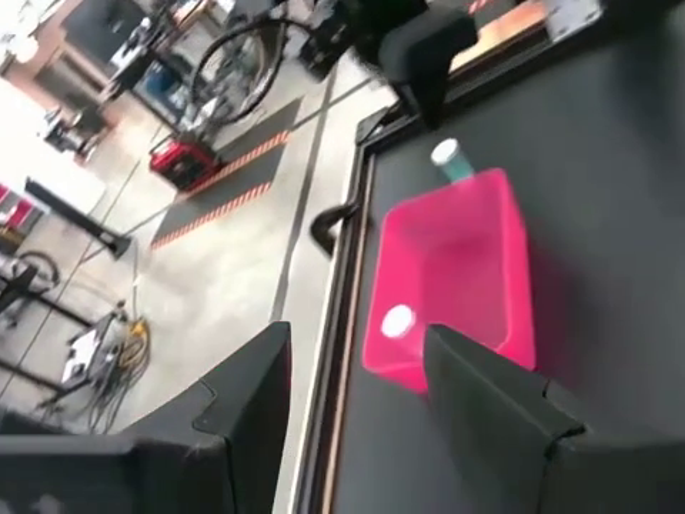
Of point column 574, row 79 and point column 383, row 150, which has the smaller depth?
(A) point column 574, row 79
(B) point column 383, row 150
(A) point column 574, row 79
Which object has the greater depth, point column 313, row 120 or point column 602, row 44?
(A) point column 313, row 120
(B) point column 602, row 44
(A) point column 313, row 120
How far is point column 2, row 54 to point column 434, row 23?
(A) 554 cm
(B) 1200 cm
(A) 554 cm
